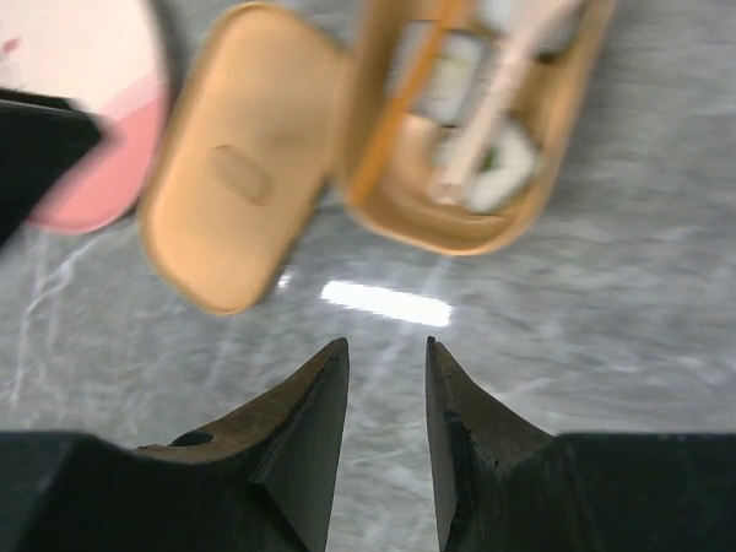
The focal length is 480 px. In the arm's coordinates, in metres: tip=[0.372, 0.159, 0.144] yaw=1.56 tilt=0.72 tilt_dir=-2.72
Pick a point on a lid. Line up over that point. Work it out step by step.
Lid: at (247, 156)
Spot straight below the gripper: (475, 273)
Offset right in the image ≈ -0.140 m
Offset up in the image ≈ 0.064 m
Image right, in the arm's axes = (cos(yaw), sin(yaw)) = (cos(1.56), sin(1.56)) = (0.011, 1.000)
Image up, in the arm's axes = (-sin(yaw), cos(yaw)) = (-1.000, 0.011)
Move = offset right × image right + offset up × image up = -0.140 × (0.011, 1.000) + 0.064 × (-1.000, 0.011) = (-0.066, -0.139) m
New position = tip + move = (0.372, 0.159) + (-0.066, -0.139) = (0.306, 0.020) m
Length of the move = √((-0.066)² + (-0.139)²) = 0.154 m
Lined up before moving (within 0.02 m)? 0.154 ≥ 0.02, so no
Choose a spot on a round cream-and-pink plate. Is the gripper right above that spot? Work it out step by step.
Round cream-and-pink plate: at (88, 52)
Spot straight below the gripper: (475, 273)
Offset right in the image ≈ -0.255 m
Offset up in the image ≈ 0.132 m
Image right, in the arm's axes = (cos(yaw), sin(yaw)) = (cos(1.56), sin(1.56)) = (0.011, 1.000)
Image up, in the arm's axes = (-sin(yaw), cos(yaw)) = (-1.000, 0.011)
Move = offset right × image right + offset up × image up = -0.255 × (0.011, 1.000) + 0.132 × (-1.000, 0.011) = (-0.135, -0.254) m
New position = tip + move = (0.372, 0.159) + (-0.135, -0.254) = (0.237, -0.095) m
Length of the move = √((-0.135)² + (-0.254)²) = 0.288 m
Lined up (within 0.02 m)? 0.288 ≥ 0.02, so no
